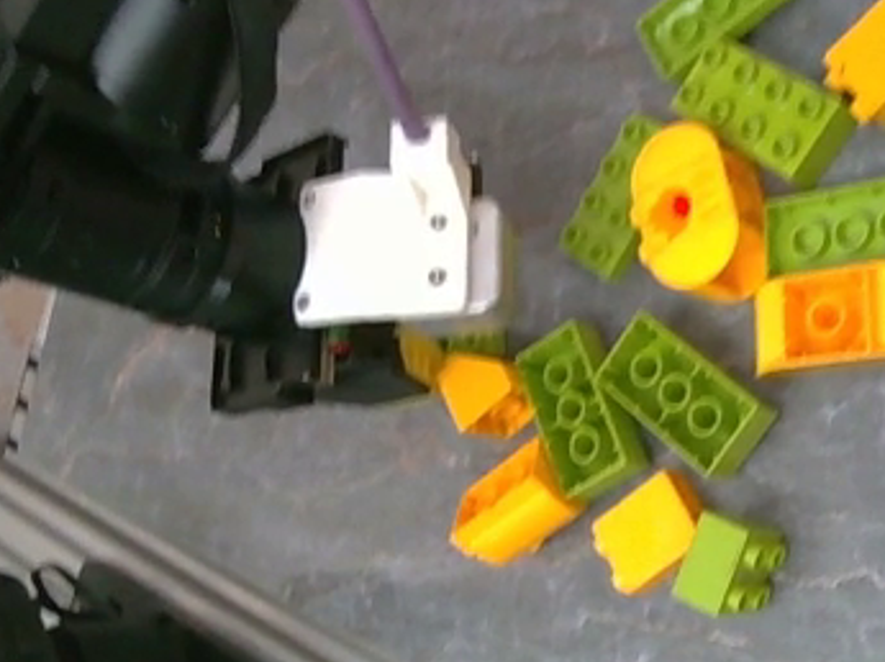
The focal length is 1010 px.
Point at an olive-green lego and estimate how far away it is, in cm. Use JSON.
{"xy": [878, 219], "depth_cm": 34.5}
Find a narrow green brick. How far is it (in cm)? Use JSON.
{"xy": [765, 111], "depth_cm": 36.7}
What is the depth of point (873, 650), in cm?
34.2
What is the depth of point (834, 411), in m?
0.359
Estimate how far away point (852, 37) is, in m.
0.355
